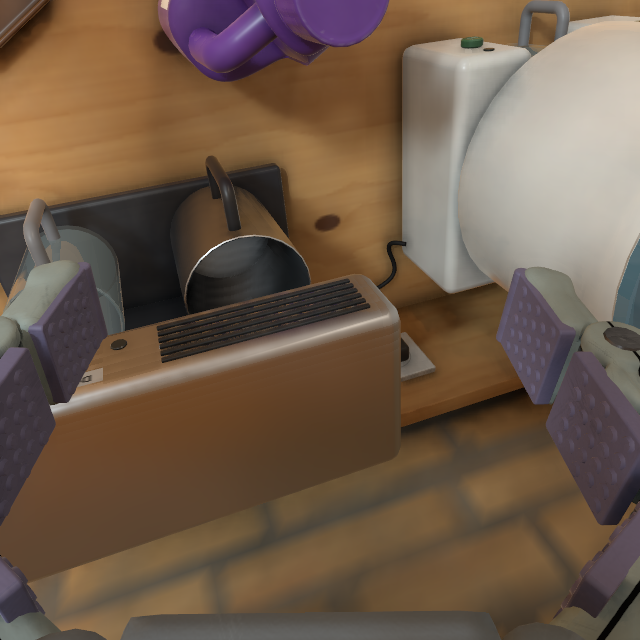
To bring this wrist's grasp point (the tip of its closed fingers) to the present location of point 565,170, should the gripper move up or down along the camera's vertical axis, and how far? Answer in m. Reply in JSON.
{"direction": "up", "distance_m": 0.112}

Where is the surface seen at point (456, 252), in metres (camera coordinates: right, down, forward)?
(0.155, -0.076, 0.597)

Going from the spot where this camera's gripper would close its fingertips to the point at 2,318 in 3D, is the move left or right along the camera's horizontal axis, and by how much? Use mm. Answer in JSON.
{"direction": "left", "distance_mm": 61}

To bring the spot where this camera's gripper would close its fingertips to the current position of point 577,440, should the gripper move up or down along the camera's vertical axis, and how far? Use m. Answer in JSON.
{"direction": "down", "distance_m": 0.030}

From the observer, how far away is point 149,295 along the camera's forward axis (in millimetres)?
620

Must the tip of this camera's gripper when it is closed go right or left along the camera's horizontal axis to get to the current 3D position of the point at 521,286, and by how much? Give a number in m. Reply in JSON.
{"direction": "right", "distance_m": 0.054}

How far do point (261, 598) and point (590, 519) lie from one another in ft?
1.057

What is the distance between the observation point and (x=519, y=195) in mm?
459

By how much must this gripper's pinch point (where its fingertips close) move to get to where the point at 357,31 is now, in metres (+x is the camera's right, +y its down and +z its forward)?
(0.025, -0.154, 0.152)

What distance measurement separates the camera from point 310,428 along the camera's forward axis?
14.89 inches

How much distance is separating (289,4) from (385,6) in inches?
2.08

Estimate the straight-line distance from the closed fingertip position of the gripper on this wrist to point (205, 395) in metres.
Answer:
0.211

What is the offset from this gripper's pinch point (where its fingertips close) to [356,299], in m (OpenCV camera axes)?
(0.029, -0.009, 0.226)

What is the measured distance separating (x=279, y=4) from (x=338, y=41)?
0.043 meters

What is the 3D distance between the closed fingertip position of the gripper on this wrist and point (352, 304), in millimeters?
221

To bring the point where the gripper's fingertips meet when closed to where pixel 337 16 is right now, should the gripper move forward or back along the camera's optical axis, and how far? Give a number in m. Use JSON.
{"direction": "forward", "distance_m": 0.145}

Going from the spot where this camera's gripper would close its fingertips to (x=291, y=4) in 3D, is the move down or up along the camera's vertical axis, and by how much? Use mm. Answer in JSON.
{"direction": "up", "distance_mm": 162}

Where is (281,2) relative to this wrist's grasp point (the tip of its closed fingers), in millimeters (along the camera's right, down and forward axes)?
(-18, -172, 155)

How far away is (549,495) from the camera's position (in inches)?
21.20

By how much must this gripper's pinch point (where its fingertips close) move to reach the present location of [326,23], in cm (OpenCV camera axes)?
(0.7, -15.4, 14.5)
